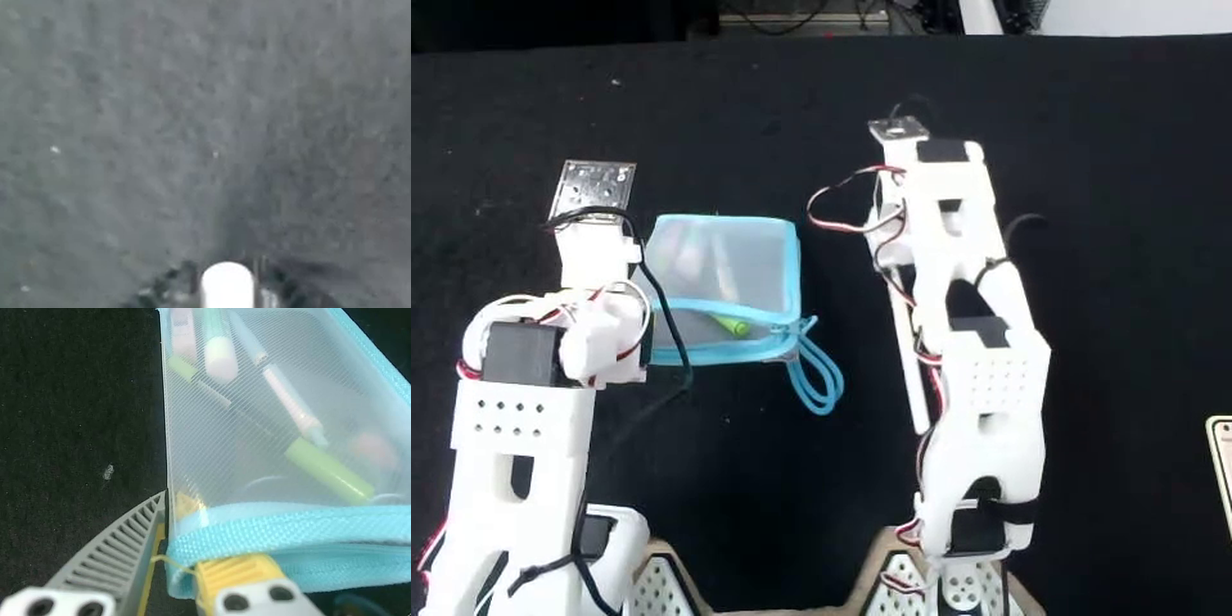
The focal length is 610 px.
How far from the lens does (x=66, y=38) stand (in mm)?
112

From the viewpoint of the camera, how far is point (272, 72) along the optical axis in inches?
4.31

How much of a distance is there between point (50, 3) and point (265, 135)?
1.72 inches

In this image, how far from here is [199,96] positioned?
0.113m

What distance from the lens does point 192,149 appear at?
0.118 metres

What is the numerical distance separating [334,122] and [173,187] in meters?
0.034

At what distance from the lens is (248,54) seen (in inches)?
4.29

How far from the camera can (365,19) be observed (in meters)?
0.103

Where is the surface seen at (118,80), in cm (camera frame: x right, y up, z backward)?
(-1.6, 1.3, -11.4)

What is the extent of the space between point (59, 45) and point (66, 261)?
4.7 cm

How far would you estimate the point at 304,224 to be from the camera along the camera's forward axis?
12.2 centimetres

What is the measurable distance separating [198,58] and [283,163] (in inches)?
1.01

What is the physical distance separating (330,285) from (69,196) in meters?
0.057

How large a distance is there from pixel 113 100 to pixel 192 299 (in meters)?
0.041

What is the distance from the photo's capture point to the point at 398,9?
0.102 meters

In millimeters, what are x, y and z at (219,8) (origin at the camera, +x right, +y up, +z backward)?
(3, 24, -106)

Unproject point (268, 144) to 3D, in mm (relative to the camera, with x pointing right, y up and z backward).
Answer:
(12, 2, -116)

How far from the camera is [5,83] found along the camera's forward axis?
11.8 cm
